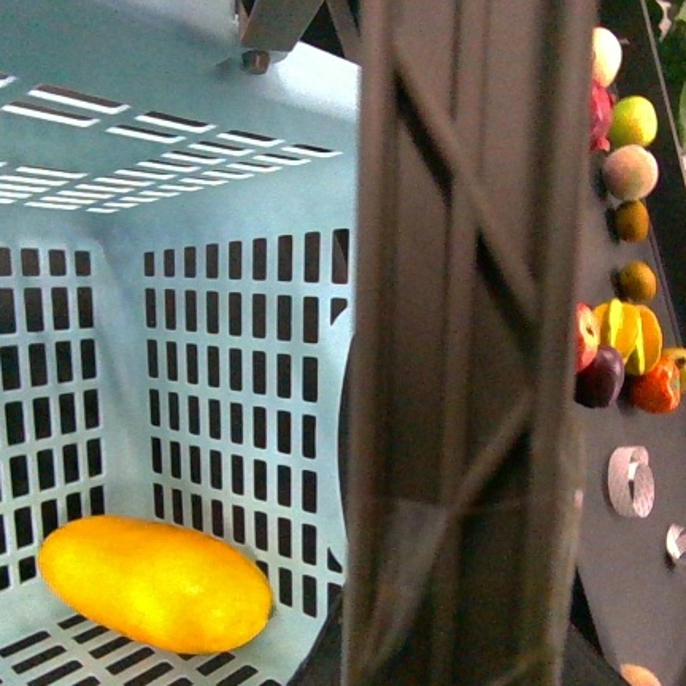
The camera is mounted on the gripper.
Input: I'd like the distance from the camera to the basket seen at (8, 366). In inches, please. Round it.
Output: Close to 12 inches.
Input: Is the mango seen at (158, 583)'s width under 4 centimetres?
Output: no
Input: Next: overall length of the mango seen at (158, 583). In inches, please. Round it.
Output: Roughly 5 inches at its longest.
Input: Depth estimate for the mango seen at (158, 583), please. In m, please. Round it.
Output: It's roughly 0.30 metres from the lens.
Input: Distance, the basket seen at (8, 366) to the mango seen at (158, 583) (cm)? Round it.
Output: About 13 centimetres, straight-line.
